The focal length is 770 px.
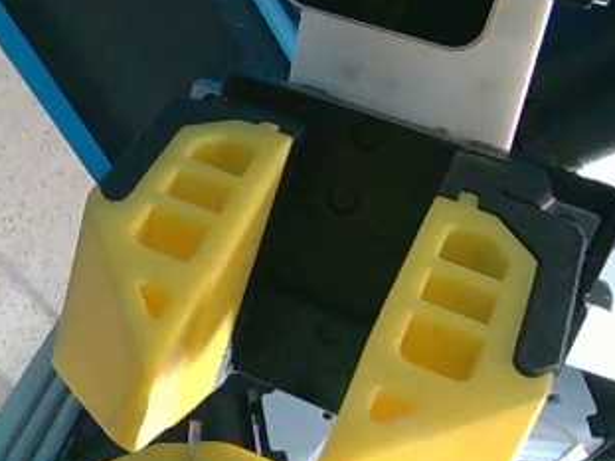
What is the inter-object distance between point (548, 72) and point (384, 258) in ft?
0.283

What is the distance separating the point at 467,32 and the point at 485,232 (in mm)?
42

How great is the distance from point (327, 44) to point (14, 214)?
45.5 centimetres

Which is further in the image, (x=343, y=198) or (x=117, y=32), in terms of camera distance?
(x=117, y=32)

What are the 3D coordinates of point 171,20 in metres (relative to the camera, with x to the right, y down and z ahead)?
(-0.122, -0.188, 0.676)

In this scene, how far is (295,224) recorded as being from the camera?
0.172 metres

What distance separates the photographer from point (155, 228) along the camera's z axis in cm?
12.6

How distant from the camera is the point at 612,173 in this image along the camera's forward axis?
23.1cm

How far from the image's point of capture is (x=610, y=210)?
0.559 ft

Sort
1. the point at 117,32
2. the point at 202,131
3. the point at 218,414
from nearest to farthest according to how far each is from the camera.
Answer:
the point at 202,131, the point at 218,414, the point at 117,32

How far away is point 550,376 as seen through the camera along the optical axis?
117mm

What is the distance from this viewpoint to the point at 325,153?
166 millimetres

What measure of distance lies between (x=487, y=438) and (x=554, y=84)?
0.136m

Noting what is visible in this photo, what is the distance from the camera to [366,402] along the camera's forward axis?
4.21 inches

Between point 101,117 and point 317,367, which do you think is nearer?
point 317,367

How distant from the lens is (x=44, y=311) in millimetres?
553

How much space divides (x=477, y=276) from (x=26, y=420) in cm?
43.7

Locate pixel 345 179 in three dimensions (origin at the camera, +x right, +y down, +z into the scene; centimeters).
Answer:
(0.8, -1.1, 16.7)

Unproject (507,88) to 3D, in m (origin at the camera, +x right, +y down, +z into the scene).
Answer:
(0.040, -0.029, 0.166)

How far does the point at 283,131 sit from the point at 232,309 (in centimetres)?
3.7

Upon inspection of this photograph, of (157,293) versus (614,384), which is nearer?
(157,293)

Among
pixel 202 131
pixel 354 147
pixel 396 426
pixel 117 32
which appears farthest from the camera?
pixel 117 32

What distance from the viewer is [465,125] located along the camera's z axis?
17.2cm
